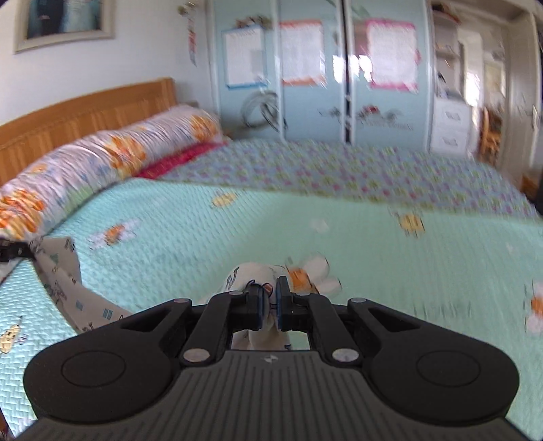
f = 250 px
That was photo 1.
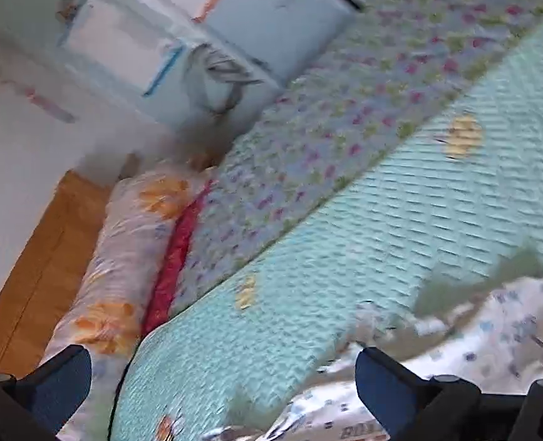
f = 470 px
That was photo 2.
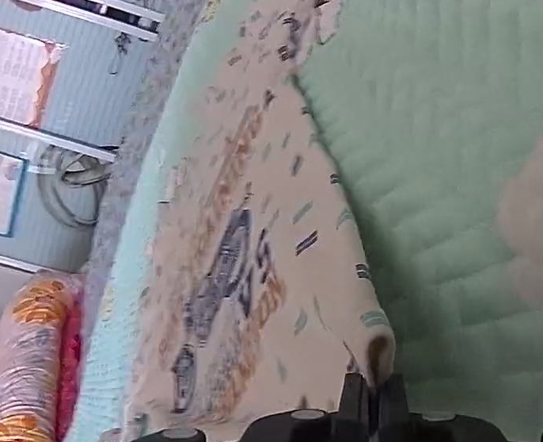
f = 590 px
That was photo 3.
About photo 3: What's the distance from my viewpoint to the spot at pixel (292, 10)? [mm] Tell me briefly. It's roughly 405 millimeters from the lens.
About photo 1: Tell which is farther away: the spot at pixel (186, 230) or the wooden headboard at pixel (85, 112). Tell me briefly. The farther one is the wooden headboard at pixel (85, 112).
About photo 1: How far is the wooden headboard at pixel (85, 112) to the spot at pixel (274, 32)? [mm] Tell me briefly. It's about 1696 millimeters.
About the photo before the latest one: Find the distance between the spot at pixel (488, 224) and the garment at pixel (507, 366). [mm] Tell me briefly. Straight line: 191 millimeters.
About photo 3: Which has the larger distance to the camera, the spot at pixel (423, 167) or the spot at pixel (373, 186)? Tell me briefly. My answer is the spot at pixel (373, 186).
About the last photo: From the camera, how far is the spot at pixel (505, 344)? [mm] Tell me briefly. Close to 143 millimeters.
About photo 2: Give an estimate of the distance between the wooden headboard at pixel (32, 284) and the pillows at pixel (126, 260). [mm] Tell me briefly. Close to 497 millimeters.
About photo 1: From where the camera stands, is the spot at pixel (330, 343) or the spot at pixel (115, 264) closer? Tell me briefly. The spot at pixel (330, 343) is in front.
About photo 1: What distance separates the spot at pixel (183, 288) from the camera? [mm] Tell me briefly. I'd say 478 millimeters.
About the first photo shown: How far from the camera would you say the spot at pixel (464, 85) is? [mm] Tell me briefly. Estimated at 1735 millimeters.
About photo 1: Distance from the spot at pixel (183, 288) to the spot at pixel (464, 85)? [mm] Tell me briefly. Straight line: 2882 millimeters.
